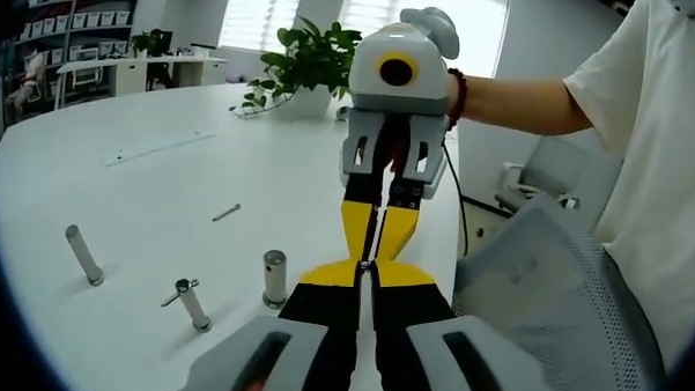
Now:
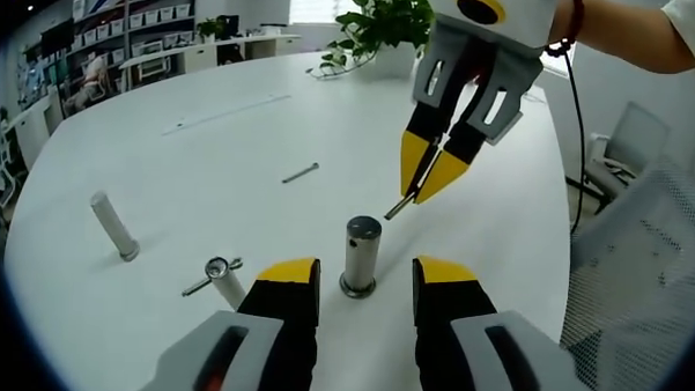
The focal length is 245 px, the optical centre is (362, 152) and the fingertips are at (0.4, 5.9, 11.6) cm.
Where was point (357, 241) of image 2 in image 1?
[272, 267]
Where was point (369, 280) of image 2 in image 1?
[283, 296]
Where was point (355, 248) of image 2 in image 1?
[271, 272]
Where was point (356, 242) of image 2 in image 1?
[271, 267]
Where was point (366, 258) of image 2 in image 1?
[278, 279]
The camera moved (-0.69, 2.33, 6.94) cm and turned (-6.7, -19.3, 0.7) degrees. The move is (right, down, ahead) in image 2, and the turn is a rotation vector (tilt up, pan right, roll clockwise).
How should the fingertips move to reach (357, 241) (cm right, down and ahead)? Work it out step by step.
Match in image 1: (272, 267)
Lens distortion: too large to triangulate
Estimated depth: about 12.3 cm
Right of the camera: about -0.2 cm
Down from the camera: about 4.7 cm
Offset = (right, down, depth) - fingertips = (-0.2, 4.7, 12.3) - (0.4, 5.9, 11.6) = (-0.6, -1.2, 0.7) cm
Would closing now pinch that exact spot? maybe
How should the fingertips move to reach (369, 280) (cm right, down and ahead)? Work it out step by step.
Match in image 1: (283, 296)
Lens distortion: too large to triangulate
Estimated depth: about 14.9 cm
Right of the camera: about 0.5 cm
Down from the camera: about 8.6 cm
Offset = (right, down, depth) - fingertips = (0.5, 8.6, 14.9) - (0.4, 5.9, 11.6) = (0.1, 2.7, 3.3) cm
Would closing now pinch that exact spot? no
